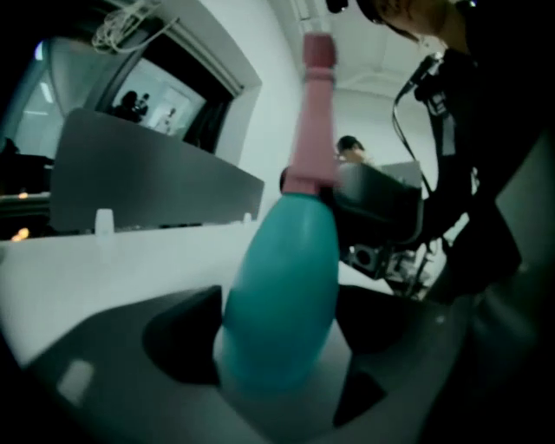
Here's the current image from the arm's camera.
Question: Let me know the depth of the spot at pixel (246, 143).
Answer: about 0.764 m

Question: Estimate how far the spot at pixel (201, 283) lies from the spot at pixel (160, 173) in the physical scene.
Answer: about 0.298 m

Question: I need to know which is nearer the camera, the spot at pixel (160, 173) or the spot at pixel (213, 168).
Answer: the spot at pixel (160, 173)

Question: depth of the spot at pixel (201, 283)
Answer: about 0.156 m

